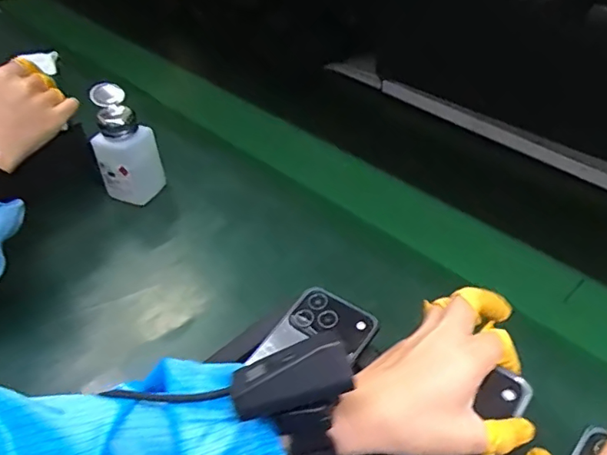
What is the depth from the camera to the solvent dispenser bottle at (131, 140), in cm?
61.4
